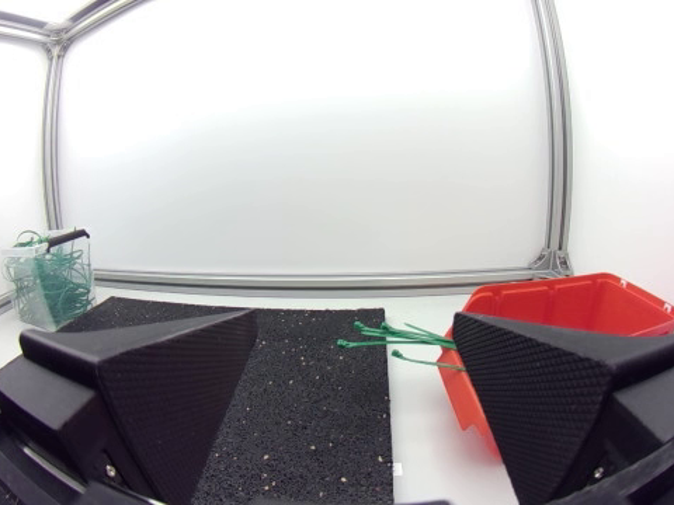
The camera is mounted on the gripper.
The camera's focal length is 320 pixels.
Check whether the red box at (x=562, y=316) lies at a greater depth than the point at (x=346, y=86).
no
